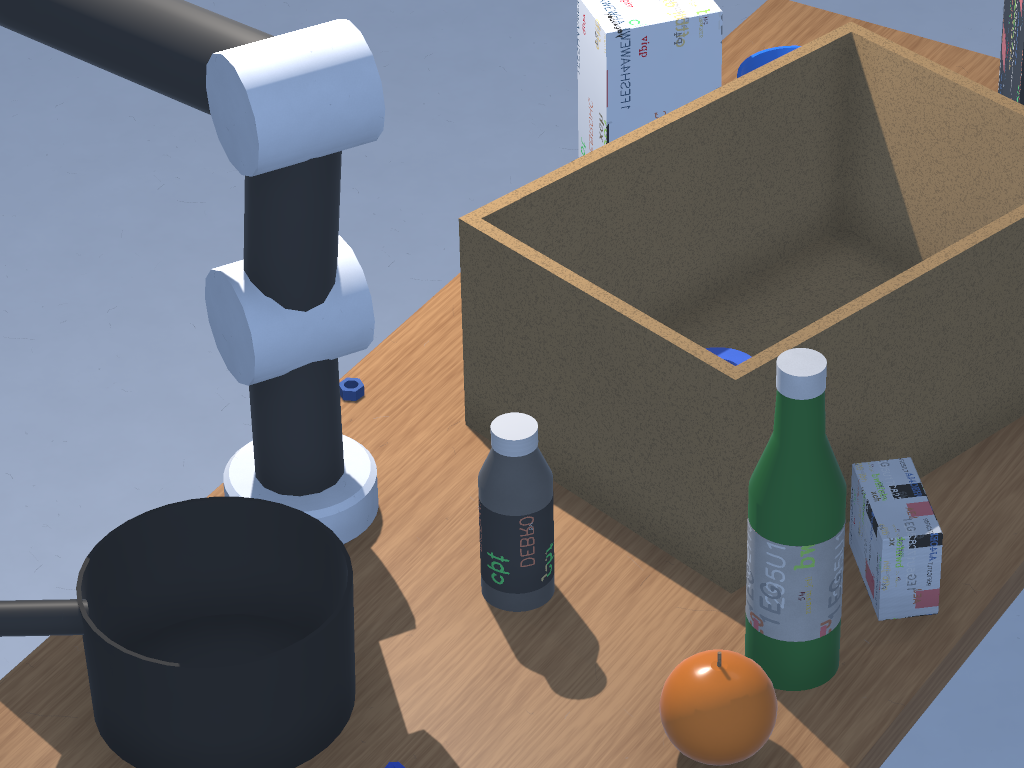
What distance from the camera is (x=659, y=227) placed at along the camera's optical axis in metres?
2.567

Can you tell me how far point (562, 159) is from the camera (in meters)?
4.111

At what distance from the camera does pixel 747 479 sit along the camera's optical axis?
2.327 meters

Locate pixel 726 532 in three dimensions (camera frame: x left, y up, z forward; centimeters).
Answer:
(-13.8, -9.6, 234.5)

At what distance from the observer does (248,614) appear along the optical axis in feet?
7.725

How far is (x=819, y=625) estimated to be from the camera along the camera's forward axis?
2.262 meters

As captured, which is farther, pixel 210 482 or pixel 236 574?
pixel 210 482

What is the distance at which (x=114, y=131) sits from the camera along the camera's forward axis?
4180mm

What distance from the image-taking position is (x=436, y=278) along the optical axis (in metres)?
3.918

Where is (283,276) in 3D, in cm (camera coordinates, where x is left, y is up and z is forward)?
(14.4, 6.8, 229.6)

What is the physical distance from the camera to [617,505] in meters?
2.427

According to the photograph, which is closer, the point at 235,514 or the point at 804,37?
the point at 235,514

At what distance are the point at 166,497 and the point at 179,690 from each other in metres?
1.433

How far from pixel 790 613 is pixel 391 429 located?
39.0 centimetres

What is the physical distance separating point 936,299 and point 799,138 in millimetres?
285

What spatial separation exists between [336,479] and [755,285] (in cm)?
40.4

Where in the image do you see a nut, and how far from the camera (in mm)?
(351,389), 2551 mm
